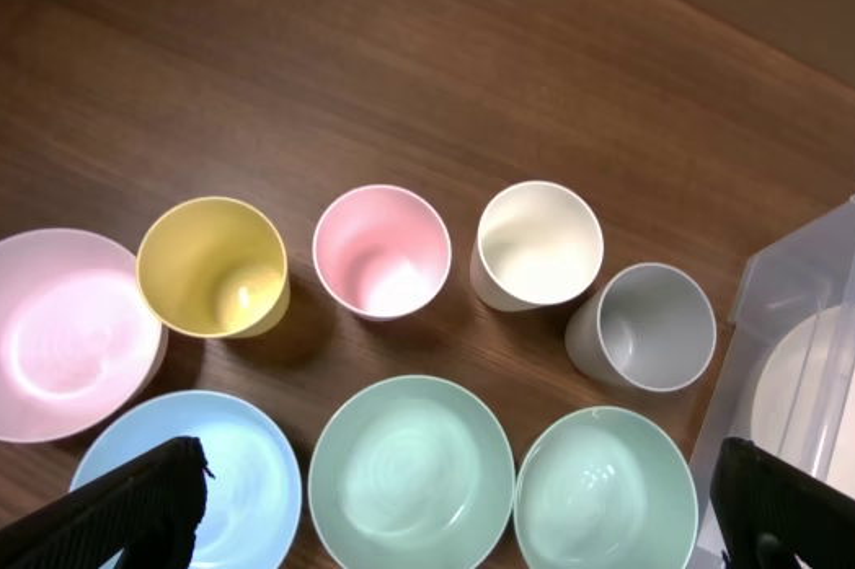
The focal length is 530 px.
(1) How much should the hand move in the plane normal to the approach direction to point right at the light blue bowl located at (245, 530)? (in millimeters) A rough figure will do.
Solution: Left: 134 mm, down: 211 mm
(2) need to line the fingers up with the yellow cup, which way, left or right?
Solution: Left
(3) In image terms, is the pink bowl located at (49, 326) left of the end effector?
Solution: Yes
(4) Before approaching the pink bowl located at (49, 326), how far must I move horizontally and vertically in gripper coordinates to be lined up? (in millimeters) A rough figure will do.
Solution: Left: 263 mm, down: 103 mm
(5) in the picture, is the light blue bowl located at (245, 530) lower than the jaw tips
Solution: Yes
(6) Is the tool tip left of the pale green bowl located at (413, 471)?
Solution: No
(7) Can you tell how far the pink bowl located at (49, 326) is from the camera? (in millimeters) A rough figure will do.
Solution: ~334 mm
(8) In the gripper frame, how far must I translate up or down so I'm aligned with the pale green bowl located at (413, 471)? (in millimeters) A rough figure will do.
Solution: Down: 196 mm
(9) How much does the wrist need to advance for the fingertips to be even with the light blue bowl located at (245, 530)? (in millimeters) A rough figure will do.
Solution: ~151 mm
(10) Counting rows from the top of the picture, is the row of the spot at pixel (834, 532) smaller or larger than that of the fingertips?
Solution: Larger
